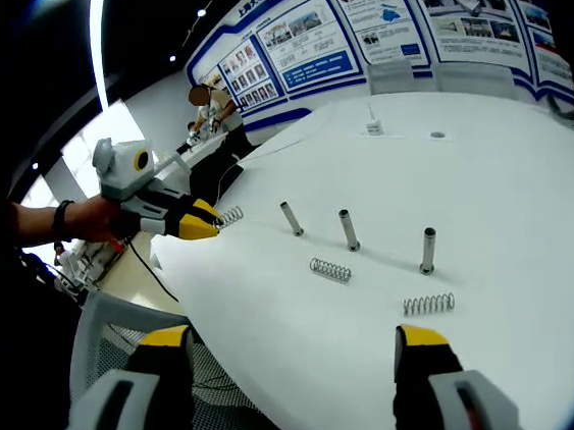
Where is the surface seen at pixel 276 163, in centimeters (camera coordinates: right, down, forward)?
(-3.1, -15.3, 62.7)

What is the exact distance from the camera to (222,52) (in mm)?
2708

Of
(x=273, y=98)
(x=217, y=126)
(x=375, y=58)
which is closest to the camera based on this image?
(x=375, y=58)

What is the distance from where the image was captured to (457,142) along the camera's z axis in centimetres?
34.3

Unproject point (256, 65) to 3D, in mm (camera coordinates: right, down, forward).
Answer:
(-463, -2199, 2580)

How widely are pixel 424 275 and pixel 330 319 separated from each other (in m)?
0.112

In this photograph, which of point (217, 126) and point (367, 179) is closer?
point (367, 179)

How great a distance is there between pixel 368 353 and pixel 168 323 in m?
0.278

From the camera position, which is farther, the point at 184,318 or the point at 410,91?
the point at 410,91

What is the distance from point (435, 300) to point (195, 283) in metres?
0.365

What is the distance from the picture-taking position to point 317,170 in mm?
479

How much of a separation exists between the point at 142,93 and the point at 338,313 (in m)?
5.126

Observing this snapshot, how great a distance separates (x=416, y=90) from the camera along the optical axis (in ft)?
4.498

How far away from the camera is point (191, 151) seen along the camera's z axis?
240.3 cm

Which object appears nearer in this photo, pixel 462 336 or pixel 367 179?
pixel 462 336

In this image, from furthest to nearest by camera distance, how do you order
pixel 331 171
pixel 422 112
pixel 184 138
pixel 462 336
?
pixel 184 138 > pixel 422 112 > pixel 331 171 > pixel 462 336

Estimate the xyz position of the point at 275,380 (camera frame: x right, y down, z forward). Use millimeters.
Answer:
(-13, 164, 167)

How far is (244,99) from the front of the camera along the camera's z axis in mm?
3273

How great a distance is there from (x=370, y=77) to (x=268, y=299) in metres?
2.117

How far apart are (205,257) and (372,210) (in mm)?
318

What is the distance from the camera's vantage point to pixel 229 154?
26.30 inches

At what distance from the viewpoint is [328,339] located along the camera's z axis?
184 millimetres

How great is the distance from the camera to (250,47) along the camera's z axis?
2.365 meters
